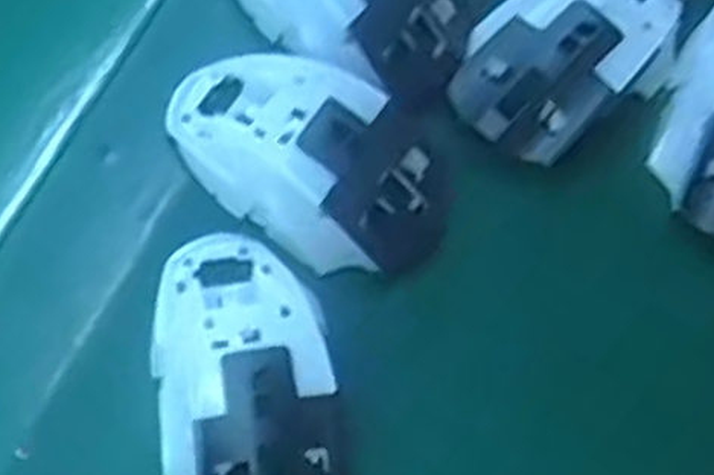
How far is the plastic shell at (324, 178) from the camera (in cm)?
42.3
